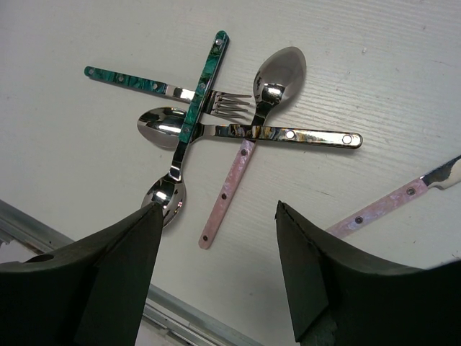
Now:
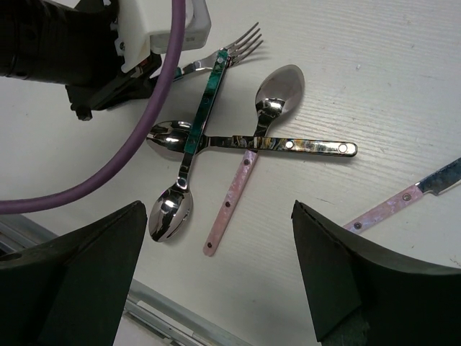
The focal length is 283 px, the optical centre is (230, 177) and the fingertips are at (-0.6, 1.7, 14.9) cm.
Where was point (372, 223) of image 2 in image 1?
[374, 218]
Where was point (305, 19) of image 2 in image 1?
out of view
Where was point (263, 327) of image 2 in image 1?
[259, 319]
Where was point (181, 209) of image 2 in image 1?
[173, 200]
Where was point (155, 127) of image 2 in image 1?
[147, 115]
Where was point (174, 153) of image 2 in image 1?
[167, 141]
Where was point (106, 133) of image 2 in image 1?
[94, 119]
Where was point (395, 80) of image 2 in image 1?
[403, 65]
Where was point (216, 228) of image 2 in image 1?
[212, 221]
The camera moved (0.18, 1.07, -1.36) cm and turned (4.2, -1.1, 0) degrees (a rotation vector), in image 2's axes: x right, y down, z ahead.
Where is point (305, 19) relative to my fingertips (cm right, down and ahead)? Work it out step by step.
Same point in image 1: out of view, so can't triangulate
Depth ≈ 28.2 cm
Right of the camera ≈ 7.6 cm
Down from the camera ≈ -15.9 cm
Offset = (right, down, depth) - fingertips = (7.6, -15.9, 28.2) - (-0.6, 1.7, 14.9) = (8.2, -17.6, 13.3) cm
Between the fingers? no
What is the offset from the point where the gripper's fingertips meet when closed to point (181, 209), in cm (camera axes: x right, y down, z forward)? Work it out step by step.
Same point in image 1: (173, 200)
Lens distortion: small
With the camera's turn undone = (173, 200) rotated by (-4.2, 1.1, 0) degrees = (178, 221)
Parallax in y = 221 - 209 = 12 px
Pixels from centre = 221 - 177 = 44 px
Depth = (focal length · move down - pixels from centre · move ahead) / parallax = (283 · 1.07 - 44 · (-1.36)) / 12 = (302.81 - (-59.84)) / 12 = 362.65 / 12 = 30.2 cm
Right of the camera = (x - centre x) · depth / focal length = (181 - 230) · 30.2 / 283 = -5.2 cm
Down from the camera = (y - centre y) · depth / focal length = (209 - 177) · 30.2 / 283 = 3.4 cm
Offset = (right, down, depth) - fingertips = (-5.2, 3.4, 30.2) - (-0.6, 1.7, 14.9) = (-4.6, 1.7, 15.3) cm
Between the fingers? no
